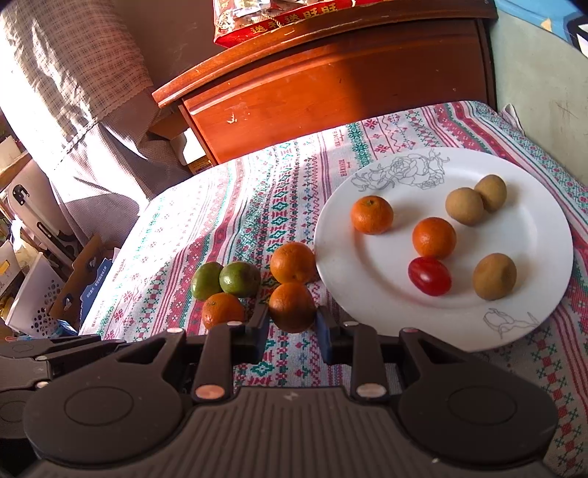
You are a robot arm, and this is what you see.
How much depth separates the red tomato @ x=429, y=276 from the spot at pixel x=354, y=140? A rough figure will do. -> 178 millimetres
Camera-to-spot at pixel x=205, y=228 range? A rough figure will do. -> 316 millimetres
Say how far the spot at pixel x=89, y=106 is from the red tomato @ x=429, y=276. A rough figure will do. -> 642 millimetres
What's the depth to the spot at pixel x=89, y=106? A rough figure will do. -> 399 millimetres
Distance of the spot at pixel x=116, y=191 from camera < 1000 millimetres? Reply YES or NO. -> YES
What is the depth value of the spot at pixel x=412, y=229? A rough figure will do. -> 194 millimetres
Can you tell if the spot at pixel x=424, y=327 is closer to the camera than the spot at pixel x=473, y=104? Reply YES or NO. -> YES
